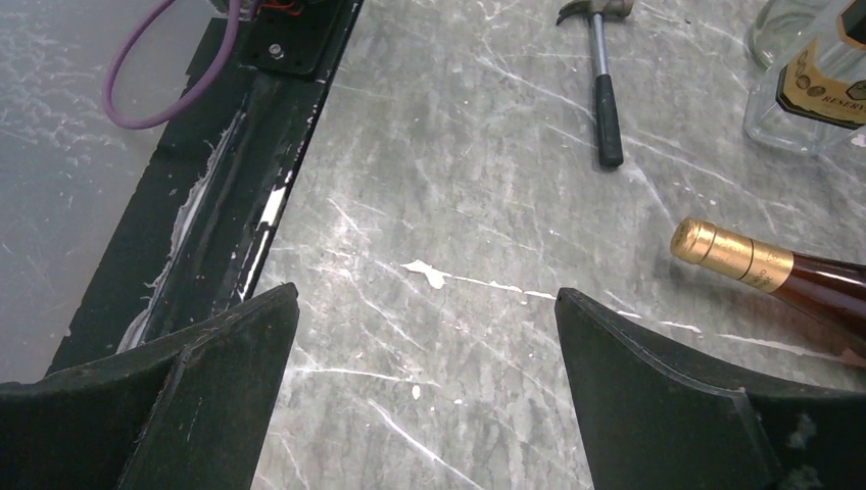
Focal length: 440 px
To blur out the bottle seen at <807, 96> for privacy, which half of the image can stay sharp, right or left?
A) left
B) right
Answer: A)
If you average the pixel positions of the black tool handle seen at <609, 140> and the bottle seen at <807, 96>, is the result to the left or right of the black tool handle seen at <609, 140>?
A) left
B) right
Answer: B)
